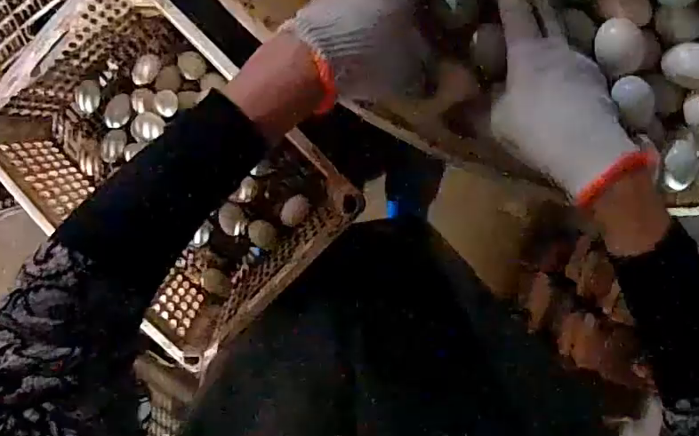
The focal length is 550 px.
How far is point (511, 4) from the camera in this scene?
360mm

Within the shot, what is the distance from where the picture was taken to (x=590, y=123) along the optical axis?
13.37 inches

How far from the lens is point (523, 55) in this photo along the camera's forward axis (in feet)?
1.164

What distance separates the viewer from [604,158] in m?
0.335

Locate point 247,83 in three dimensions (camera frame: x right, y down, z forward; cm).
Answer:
(-5.7, -7.6, 29.8)

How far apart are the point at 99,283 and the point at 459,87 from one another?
281mm

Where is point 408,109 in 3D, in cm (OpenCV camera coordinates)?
(4.2, -7.8, 38.8)

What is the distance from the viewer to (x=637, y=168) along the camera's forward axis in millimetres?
332

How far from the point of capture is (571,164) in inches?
13.36

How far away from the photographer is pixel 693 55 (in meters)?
0.381

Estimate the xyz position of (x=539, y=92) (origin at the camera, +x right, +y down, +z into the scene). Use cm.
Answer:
(13.0, -8.6, 35.2)

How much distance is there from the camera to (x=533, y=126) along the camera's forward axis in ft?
1.146

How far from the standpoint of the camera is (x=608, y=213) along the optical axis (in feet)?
1.113
